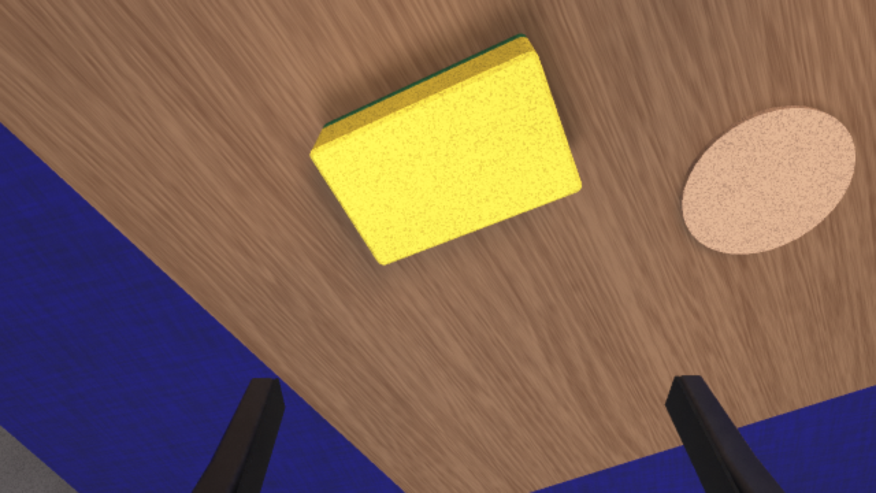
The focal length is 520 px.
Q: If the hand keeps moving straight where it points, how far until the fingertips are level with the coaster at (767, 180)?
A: 17.3 cm.
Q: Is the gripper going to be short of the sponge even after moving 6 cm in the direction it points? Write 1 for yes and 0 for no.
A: 1
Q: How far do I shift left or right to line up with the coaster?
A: 17.4 cm right or so.
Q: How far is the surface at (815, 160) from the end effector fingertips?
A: Looks like 26.1 cm.
